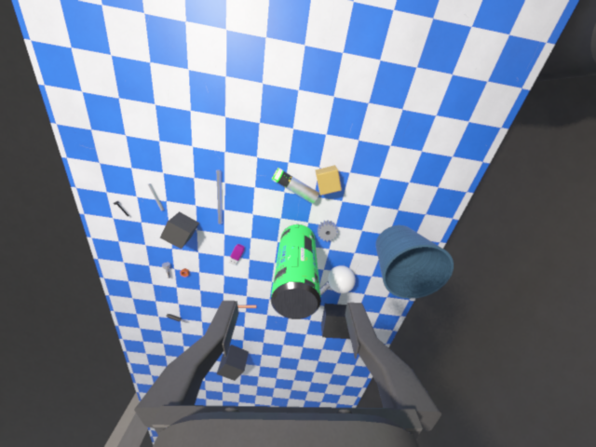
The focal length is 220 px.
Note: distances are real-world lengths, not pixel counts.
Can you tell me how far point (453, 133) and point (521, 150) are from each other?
29.7cm

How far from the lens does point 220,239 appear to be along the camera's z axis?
1.159 ft

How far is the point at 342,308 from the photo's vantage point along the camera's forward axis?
1.328ft

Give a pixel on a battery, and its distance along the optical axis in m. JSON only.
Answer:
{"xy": [295, 185], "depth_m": 0.293}

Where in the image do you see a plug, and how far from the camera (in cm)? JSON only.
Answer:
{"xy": [237, 254], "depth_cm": 35.7}

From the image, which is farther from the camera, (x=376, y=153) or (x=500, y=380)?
(x=500, y=380)

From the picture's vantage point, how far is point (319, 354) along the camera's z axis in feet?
1.585

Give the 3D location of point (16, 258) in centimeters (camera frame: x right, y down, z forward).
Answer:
(-144.8, 18.0, 114.5)

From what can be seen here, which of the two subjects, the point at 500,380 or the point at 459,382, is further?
the point at 459,382

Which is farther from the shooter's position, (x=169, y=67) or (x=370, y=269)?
(x=370, y=269)

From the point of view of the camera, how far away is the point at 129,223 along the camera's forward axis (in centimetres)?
34.2

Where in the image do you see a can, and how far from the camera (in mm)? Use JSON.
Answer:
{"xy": [296, 275], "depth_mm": 231}

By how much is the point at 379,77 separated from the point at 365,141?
68 mm

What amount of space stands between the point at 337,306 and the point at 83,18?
503 millimetres

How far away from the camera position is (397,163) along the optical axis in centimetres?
29.5

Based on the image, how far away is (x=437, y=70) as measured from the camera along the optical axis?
0.248 m

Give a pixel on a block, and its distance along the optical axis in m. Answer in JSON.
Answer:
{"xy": [328, 180], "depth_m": 0.279}

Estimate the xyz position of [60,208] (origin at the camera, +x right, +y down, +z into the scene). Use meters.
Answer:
(-1.080, -0.070, 1.011)

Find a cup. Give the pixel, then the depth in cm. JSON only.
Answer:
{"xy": [412, 264], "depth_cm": 33.8}

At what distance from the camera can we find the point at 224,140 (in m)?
0.285

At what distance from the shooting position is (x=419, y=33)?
0.234 meters

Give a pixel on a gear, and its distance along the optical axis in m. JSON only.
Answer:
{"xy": [327, 230], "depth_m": 0.327}

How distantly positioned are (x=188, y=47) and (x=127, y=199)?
0.219 metres
